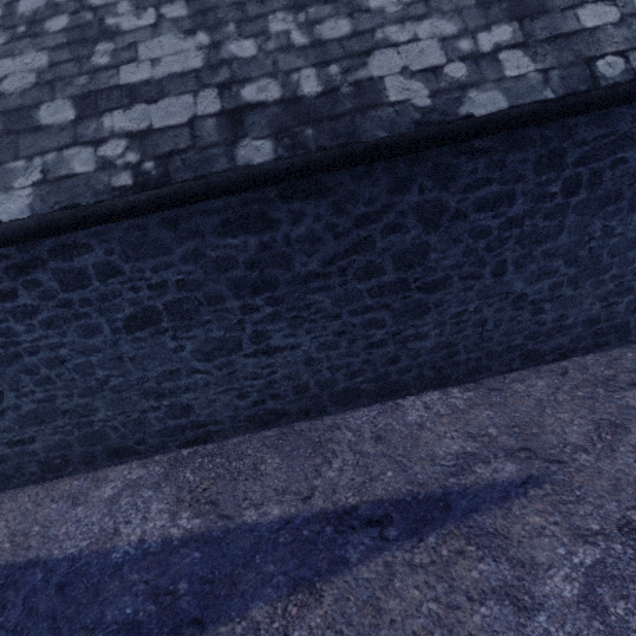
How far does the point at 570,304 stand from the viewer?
4956 millimetres

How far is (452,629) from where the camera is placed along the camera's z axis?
2.85 m

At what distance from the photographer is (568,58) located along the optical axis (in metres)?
4.07

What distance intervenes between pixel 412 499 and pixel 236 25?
4796 millimetres

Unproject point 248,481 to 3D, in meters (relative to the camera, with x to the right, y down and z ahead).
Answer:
(-0.74, 1.78, 4.68)

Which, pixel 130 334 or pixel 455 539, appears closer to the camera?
pixel 455 539

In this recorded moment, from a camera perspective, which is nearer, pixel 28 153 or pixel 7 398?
pixel 28 153

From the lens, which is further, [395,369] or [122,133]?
[395,369]

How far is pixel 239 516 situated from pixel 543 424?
3.27m

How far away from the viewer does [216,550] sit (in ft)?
13.0

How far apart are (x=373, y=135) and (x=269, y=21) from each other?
1.66 meters

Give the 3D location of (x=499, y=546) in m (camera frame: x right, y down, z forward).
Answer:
(1.48, 1.86, 3.32)

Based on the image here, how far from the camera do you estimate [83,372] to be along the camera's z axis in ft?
16.2

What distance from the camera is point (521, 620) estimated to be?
9.17 ft

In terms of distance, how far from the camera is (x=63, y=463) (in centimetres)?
541

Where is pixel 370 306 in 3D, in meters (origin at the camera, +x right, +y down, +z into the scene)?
(0.58, -0.09, 4.81)

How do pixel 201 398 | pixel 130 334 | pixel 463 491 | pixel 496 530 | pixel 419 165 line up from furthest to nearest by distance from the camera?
pixel 201 398 → pixel 130 334 → pixel 419 165 → pixel 463 491 → pixel 496 530

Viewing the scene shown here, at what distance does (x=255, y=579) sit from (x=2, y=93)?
16.6ft

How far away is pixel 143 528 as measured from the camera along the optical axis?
4.43 metres

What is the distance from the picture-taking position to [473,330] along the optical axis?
16.5 ft

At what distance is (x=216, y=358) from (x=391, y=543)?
2660 millimetres

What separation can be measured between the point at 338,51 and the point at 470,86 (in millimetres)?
1256

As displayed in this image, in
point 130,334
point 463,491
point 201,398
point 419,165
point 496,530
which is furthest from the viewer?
point 201,398
